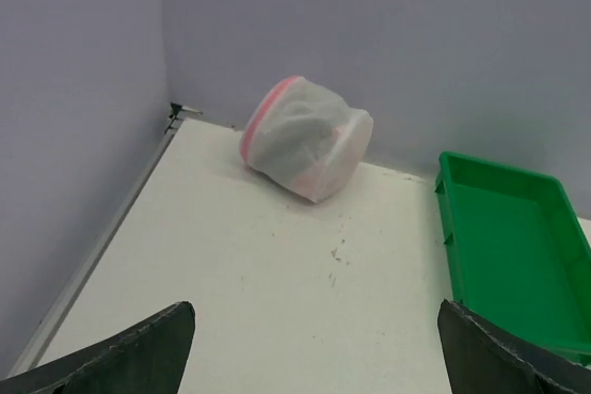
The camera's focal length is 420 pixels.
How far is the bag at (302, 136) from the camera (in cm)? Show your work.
Real span ≈ 16.9 cm
Edges: (256, 109), (355, 167)
Span in pixels = √((355 - 256)² + (167 - 109)²) = 115 px
Distance = focal length · real span / span in pixels = 420 · 16.9 / 115 = 61.7 cm
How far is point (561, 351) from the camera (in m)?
0.578
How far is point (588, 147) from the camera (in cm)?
76.2
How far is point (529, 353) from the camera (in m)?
0.097
